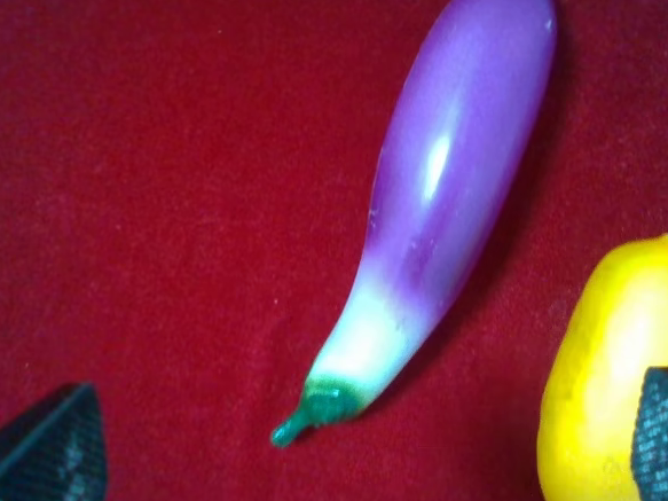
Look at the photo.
The point at (400, 39) is more remote from the camera than the point at (431, 225) by 4.3 cm.
Of the point at (507, 99) and the point at (665, 205), the one sitting further away is the point at (665, 205).
From where the picture was taken, the point at (487, 255) is about 29.1 cm away.
From the lens, the point at (355, 251) is about 29.1 cm away.
The distance between the lens and the point at (403, 339) is 26.0 cm.
